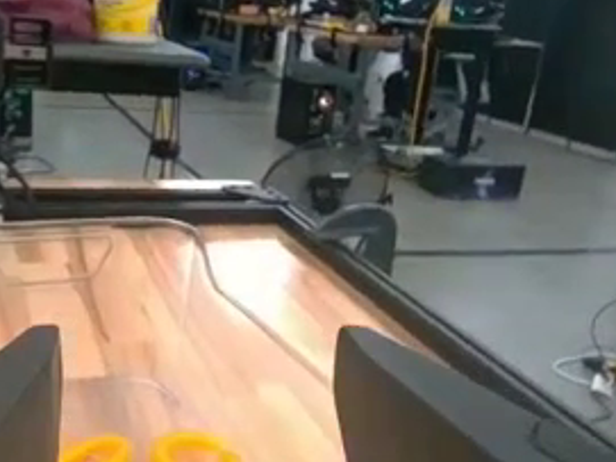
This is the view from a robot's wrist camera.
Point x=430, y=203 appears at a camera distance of 4.392m.
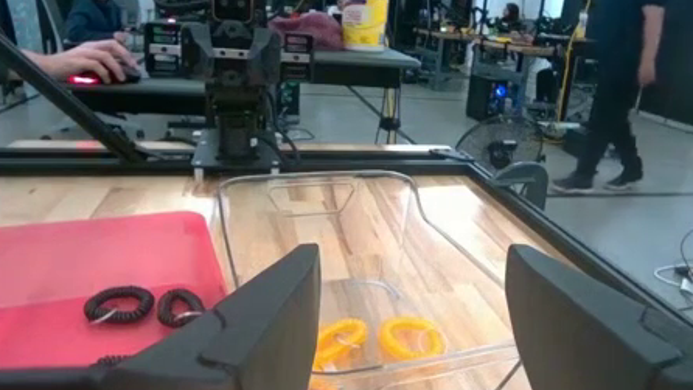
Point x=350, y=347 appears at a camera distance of 0.383m.
